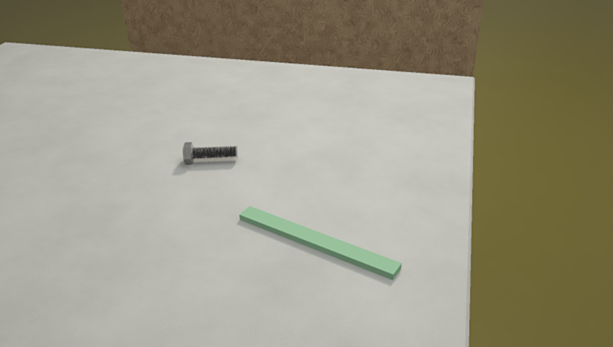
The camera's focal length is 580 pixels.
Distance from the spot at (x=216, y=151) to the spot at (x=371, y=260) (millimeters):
168
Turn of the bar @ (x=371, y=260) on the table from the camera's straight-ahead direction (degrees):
56
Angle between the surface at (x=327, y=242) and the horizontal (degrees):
0
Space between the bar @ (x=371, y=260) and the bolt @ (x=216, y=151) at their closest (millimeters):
68
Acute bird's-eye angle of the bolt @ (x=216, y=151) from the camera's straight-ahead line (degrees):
88
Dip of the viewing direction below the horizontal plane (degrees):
32
